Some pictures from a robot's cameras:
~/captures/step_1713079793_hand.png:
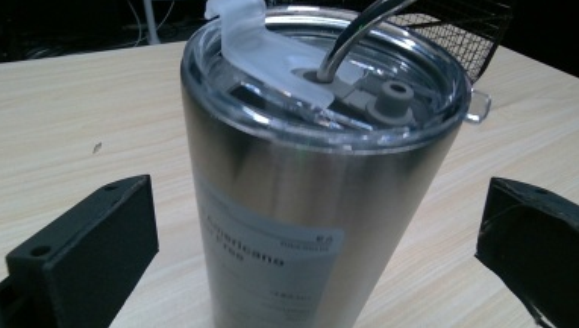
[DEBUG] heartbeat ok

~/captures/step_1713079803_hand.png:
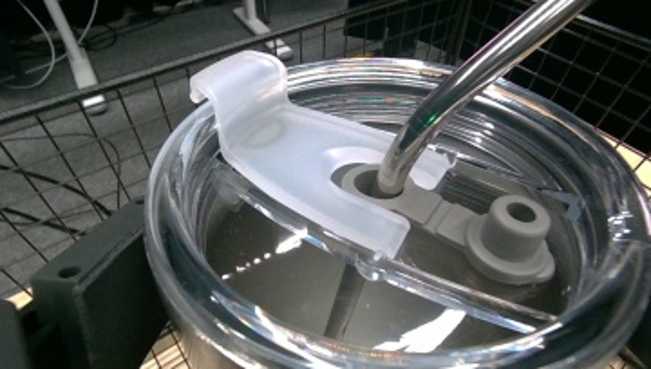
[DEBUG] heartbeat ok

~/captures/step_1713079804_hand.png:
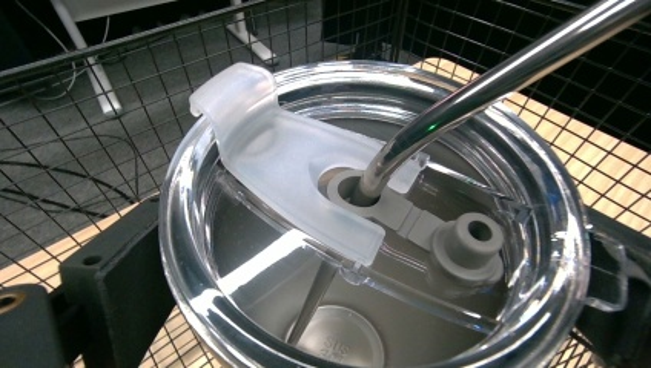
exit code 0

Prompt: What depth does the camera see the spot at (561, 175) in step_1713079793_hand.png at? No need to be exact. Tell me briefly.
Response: It's roughly 341 millimeters from the lens.

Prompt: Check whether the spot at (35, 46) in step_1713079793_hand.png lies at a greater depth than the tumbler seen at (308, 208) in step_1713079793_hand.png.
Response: Yep.

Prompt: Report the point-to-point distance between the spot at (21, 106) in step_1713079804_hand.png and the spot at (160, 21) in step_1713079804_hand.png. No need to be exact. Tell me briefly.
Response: Estimated: 827 millimeters.

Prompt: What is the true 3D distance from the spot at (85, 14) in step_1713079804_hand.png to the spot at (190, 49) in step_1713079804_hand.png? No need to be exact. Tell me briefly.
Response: About 485 millimeters apart.

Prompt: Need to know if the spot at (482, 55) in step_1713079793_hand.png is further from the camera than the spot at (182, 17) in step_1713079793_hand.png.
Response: Nope.

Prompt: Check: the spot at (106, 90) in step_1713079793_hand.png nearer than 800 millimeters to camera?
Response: Yep.

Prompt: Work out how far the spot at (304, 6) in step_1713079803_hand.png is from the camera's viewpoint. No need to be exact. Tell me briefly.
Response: It's roughly 2041 millimeters from the lens.

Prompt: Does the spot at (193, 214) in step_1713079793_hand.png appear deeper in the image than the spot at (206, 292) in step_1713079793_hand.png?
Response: Yep.

